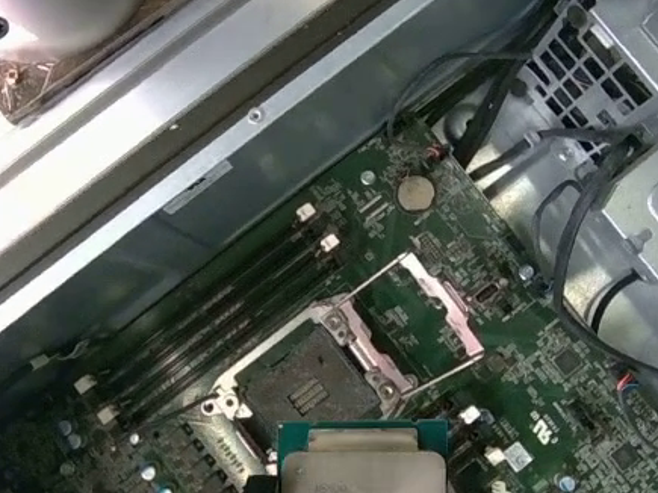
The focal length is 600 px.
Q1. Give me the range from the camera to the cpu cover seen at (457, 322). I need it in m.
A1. 0.323 m

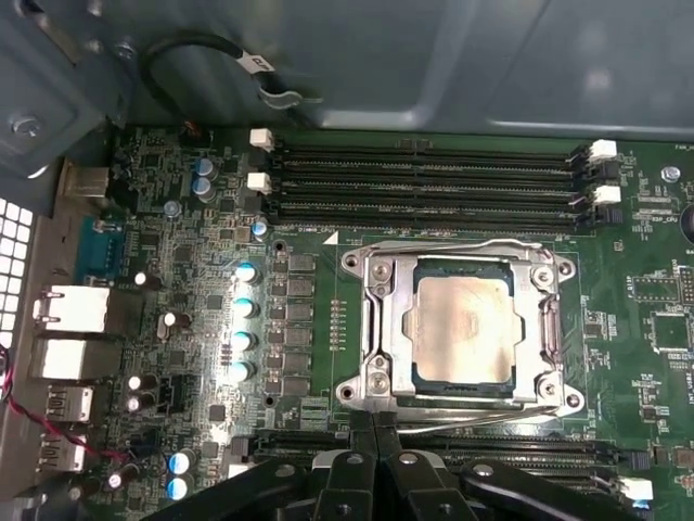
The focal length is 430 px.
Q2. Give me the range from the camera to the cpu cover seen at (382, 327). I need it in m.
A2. 0.179 m

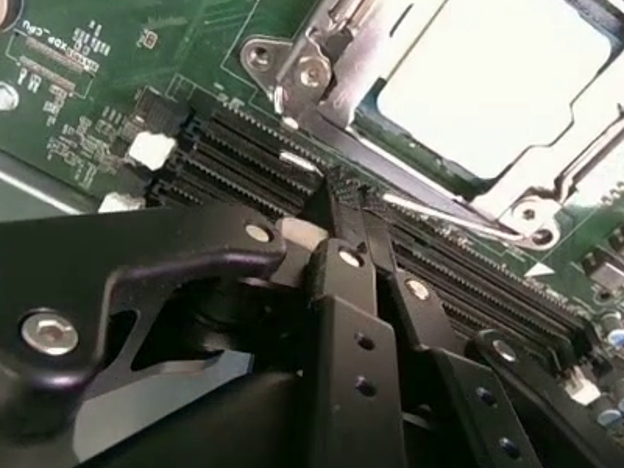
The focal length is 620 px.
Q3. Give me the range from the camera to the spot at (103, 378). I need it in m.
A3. 0.090 m

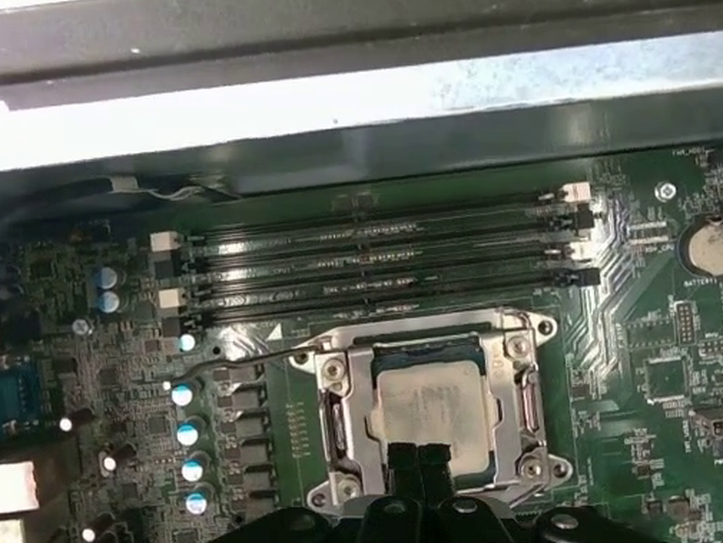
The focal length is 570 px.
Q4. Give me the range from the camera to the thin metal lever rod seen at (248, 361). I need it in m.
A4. 0.217 m

